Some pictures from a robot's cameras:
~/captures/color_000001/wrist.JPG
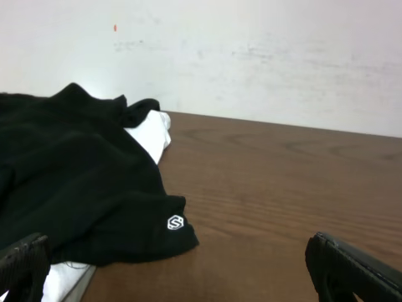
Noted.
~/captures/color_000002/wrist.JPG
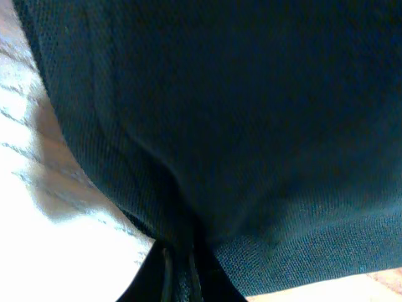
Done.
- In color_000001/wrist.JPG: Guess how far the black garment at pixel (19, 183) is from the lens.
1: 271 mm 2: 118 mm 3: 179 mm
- 1: 271 mm
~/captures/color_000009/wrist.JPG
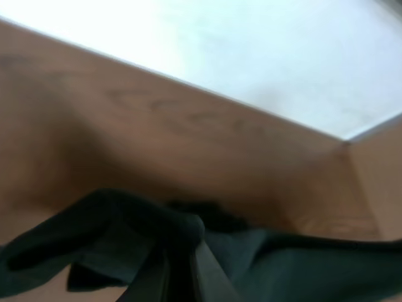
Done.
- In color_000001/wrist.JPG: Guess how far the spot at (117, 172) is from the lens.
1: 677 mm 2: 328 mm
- 2: 328 mm
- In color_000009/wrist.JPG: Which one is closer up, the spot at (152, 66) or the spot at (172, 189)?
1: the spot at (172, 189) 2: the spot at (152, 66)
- 1: the spot at (172, 189)
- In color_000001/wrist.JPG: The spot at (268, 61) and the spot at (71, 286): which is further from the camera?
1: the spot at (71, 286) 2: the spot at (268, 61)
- 2: the spot at (268, 61)
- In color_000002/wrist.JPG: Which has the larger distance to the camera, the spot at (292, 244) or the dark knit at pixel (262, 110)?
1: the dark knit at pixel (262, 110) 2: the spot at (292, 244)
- 2: the spot at (292, 244)
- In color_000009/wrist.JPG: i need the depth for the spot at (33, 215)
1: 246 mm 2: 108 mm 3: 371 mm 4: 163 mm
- 3: 371 mm
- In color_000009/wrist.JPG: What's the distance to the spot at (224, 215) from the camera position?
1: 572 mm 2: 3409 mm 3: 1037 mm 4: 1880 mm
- 1: 572 mm
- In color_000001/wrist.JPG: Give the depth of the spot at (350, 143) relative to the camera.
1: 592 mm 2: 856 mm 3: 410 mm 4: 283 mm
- 1: 592 mm
